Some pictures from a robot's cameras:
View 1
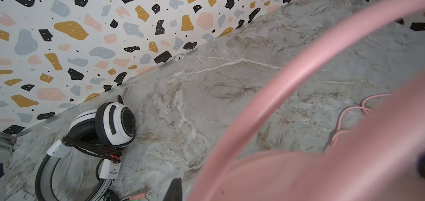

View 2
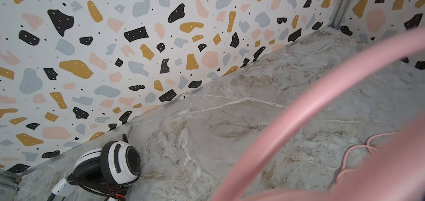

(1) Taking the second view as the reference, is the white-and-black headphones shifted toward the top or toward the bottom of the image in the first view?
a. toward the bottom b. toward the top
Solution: b
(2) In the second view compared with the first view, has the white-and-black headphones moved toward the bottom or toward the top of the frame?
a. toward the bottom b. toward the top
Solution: a
